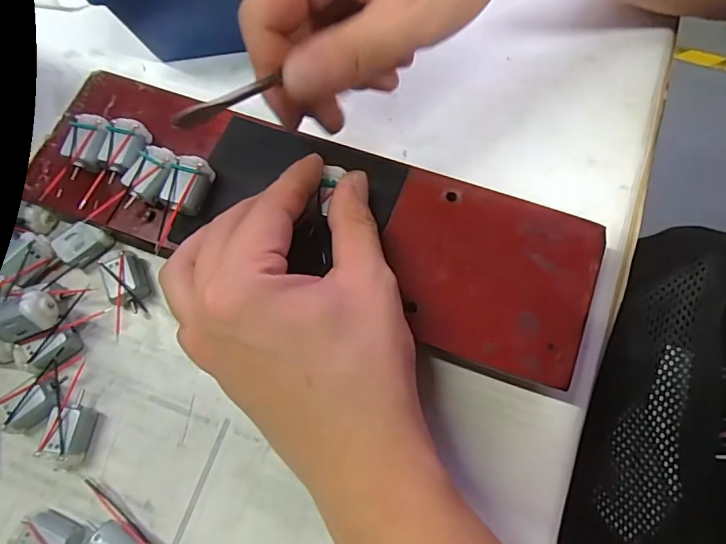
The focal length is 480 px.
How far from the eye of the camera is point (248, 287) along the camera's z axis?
16.3 centimetres

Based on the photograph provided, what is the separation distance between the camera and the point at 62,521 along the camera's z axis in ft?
0.72

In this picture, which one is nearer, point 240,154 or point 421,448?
point 421,448

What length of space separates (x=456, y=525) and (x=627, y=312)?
0.685 ft

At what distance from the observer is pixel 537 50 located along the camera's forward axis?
0.29 meters

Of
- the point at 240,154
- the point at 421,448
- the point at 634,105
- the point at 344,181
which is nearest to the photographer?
the point at 421,448

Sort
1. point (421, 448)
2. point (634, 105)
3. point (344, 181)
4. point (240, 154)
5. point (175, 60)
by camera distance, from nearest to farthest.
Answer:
point (421, 448), point (344, 181), point (240, 154), point (634, 105), point (175, 60)

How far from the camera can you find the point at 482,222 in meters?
0.23

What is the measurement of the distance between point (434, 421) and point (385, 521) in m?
0.08

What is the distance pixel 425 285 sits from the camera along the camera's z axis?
0.23 metres

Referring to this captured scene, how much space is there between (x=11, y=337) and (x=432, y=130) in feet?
0.80

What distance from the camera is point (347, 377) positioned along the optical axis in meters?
0.16

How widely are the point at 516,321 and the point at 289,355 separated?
11.2 centimetres

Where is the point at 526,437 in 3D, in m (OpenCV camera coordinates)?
(0.078, 0.079, 0.229)

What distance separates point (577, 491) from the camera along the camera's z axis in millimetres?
320

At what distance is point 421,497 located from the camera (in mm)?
158

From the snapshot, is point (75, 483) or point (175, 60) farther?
point (175, 60)

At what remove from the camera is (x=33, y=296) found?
229mm

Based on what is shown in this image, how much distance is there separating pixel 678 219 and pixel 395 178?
133.7 centimetres

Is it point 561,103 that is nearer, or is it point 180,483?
point 180,483

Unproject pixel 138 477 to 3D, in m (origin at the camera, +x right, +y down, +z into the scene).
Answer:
(-0.108, 0.099, 0.231)

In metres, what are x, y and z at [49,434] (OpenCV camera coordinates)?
(-0.145, 0.075, 0.222)

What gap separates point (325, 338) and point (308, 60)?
3.95 inches
